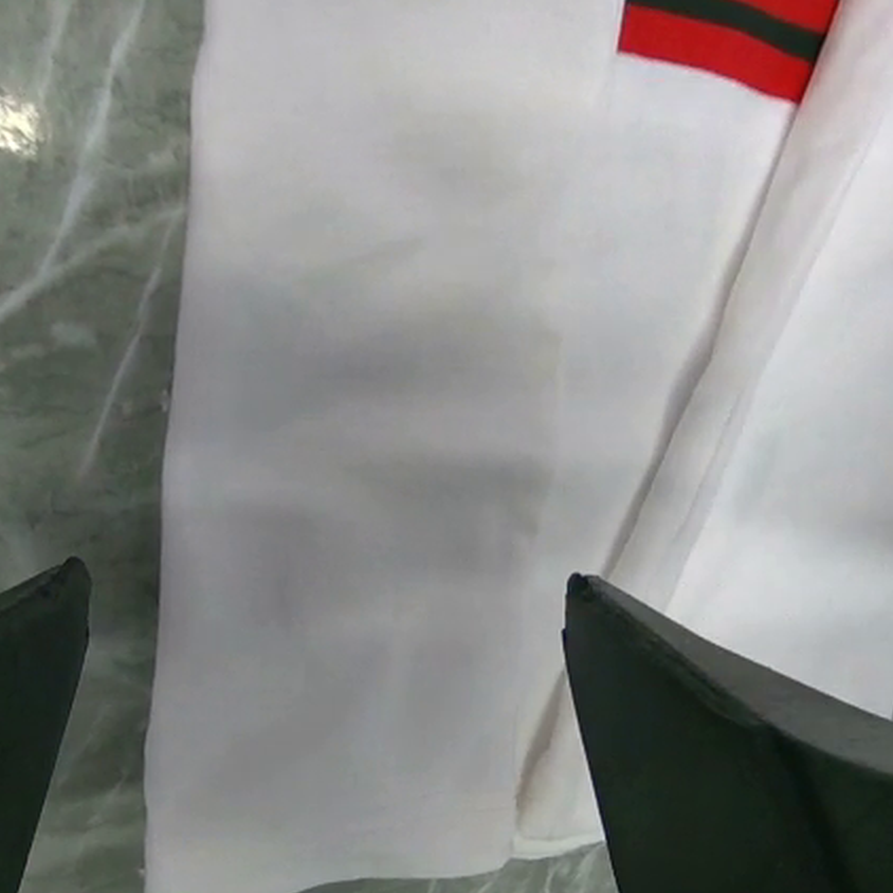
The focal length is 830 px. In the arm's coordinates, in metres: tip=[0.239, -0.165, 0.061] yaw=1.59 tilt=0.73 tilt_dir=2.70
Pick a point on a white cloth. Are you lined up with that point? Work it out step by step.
White cloth: pixel (470, 219)
Going straight down, the gripper lands at: (255, 517)
Offset right in the image ~ 0.053 m
Offset up in the image ~ 0.069 m
Image right, in the arm's axes = (cos(yaw), sin(yaw)) = (cos(1.59), sin(1.59)) = (-0.019, 1.000)
Image up, in the arm's axes = (-sin(yaw), cos(yaw)) = (-1.000, -0.019)
Move = offset right * image right + offset up * image up = 0.053 * (-0.019, 1.000) + 0.069 * (-1.000, -0.019) = (-0.070, 0.052) m
Goal = tip + move = (0.239, -0.165) + (-0.070, 0.052) = (0.169, -0.113) m
Length of the move = sqrt((-0.070)**2 + 0.052**2) = 0.087 m
Lined up (within 0.02 m)? 0.087 >= 0.02, so no
